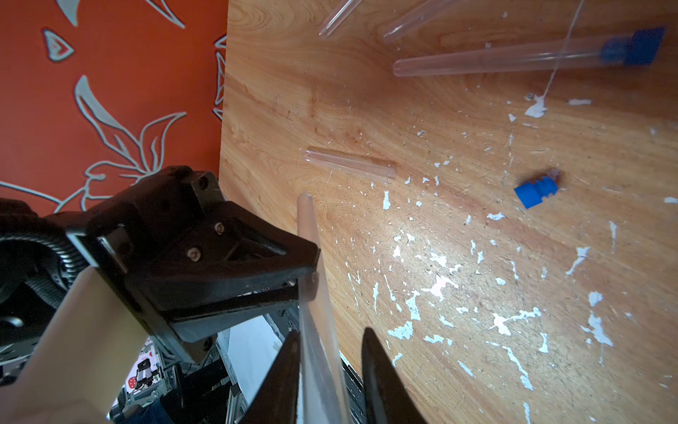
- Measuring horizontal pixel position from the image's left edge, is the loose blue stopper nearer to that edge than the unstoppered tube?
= no
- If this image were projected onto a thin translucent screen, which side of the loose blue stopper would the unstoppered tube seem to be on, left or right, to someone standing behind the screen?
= right
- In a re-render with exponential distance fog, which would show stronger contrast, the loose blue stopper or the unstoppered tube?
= the loose blue stopper
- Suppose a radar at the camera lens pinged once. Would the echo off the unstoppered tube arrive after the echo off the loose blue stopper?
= yes
